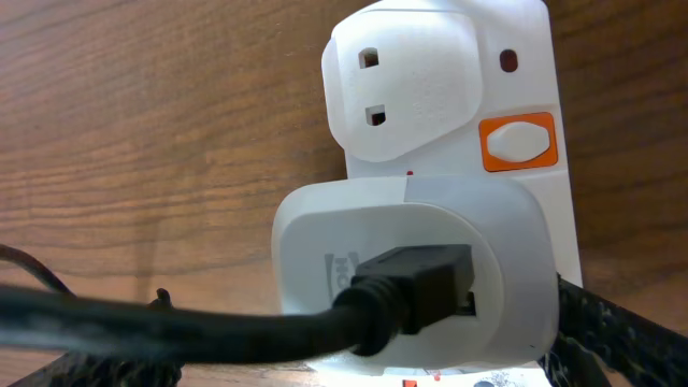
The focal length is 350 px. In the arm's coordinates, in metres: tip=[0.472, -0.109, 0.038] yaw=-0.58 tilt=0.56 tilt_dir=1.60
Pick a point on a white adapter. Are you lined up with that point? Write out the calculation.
White adapter: pixel (441, 74)
Where the gripper would land: (382, 282)
Offset right in the picture ≈ 0.026 m
Offset up in the picture ≈ 0.070 m
Picture right, in the arm's axes = (cos(yaw), sin(yaw)) = (cos(-0.58), sin(-0.58)) = (0.836, -0.548)
Picture up, in the arm's axes = (-sin(yaw), cos(yaw)) = (0.548, 0.836)
Move = offset right · picture right + offset up · picture up = 0.026 · (0.836, -0.548) + 0.070 · (0.548, 0.836) = (0.060, 0.044) m
Goal = tip + move = (0.472, -0.109) + (0.060, 0.044) = (0.532, -0.065) m
Length of the move = √(0.060² + 0.044²) = 0.074 m
Lined up (within 0.02 m)? 0.074 ≥ 0.02, so no
